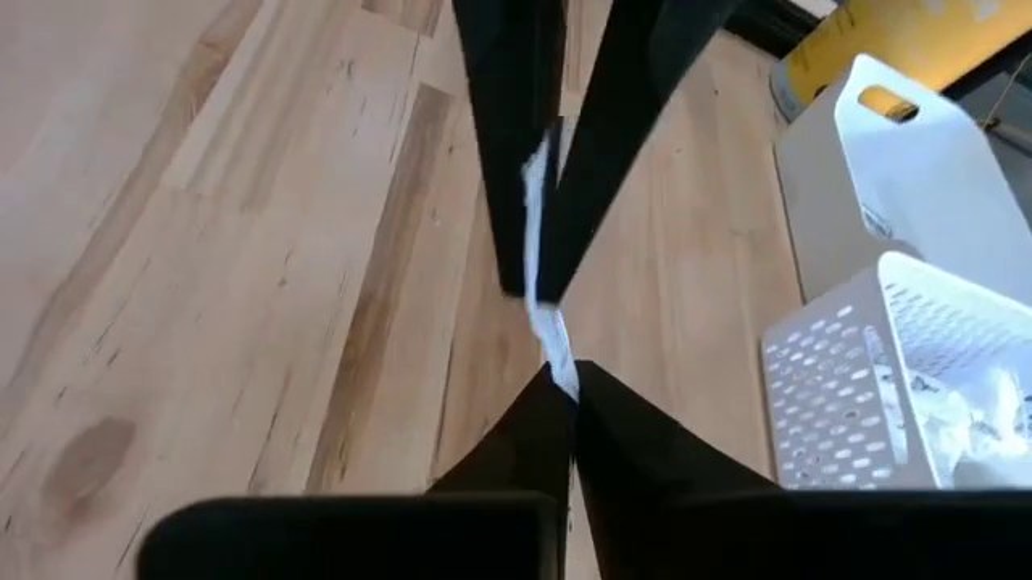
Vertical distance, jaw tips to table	12.2 cm
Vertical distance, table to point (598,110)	16.4 cm
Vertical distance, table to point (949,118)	7.9 cm
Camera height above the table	21.3 cm
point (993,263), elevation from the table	6.1 cm
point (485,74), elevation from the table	15.9 cm
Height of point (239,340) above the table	0.0 cm
